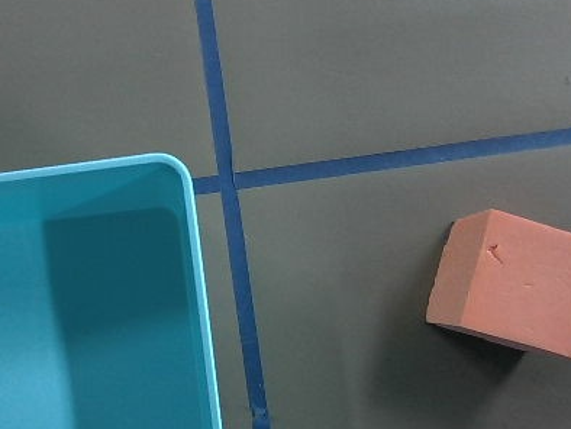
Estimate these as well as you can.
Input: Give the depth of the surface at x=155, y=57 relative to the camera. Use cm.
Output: Looks like 39.3 centimetres.
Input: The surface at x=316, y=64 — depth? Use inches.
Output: Around 15.9 inches.
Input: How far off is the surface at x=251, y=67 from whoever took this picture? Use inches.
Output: It's 15.7 inches away.
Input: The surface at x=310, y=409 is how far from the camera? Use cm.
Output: Estimated at 38.4 centimetres.
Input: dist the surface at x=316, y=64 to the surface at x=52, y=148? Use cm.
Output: ~16.0 centimetres
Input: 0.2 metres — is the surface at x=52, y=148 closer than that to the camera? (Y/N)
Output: N
